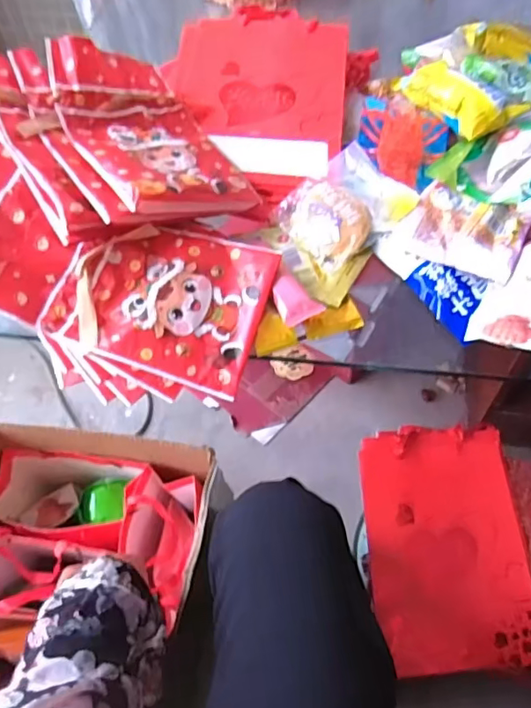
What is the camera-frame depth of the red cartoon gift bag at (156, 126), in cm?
52.3
